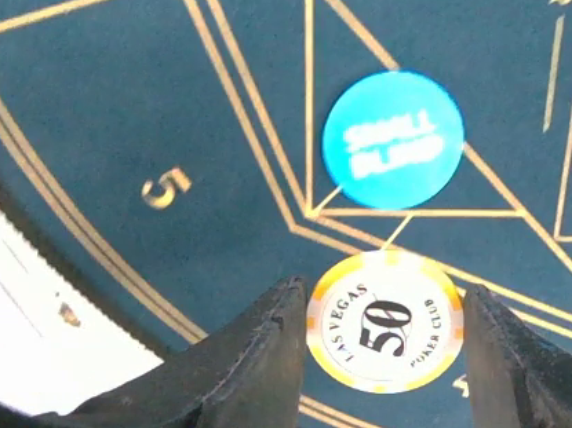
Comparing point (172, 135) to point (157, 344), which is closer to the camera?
point (172, 135)

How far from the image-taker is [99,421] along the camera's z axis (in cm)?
7.0

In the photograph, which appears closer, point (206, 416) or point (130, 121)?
point (206, 416)

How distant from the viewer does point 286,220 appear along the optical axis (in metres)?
0.232

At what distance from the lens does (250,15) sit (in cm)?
20.8

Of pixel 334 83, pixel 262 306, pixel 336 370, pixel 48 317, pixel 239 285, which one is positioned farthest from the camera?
pixel 48 317

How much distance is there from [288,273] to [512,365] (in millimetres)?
156

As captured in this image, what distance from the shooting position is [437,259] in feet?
0.763

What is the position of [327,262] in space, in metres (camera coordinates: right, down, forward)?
(0.017, 0.019, 0.236)

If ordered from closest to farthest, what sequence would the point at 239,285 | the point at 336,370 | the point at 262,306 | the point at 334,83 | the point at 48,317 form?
the point at 262,306 < the point at 336,370 < the point at 334,83 < the point at 239,285 < the point at 48,317

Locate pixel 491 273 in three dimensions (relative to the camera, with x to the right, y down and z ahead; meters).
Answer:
(0.084, 0.024, 0.233)

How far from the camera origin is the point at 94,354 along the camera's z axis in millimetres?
264

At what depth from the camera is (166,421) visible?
0.065 metres

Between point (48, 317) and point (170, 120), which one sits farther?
point (48, 317)

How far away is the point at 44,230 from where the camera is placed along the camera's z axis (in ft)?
0.791

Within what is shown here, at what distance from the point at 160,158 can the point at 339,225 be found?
0.070 m

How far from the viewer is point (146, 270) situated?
243 mm

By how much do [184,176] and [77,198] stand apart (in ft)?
0.131

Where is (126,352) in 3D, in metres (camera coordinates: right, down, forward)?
(-0.064, 0.058, 0.260)

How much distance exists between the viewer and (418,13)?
0.202 m

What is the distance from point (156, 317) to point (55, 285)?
1.71 inches

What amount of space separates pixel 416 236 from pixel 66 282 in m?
0.138
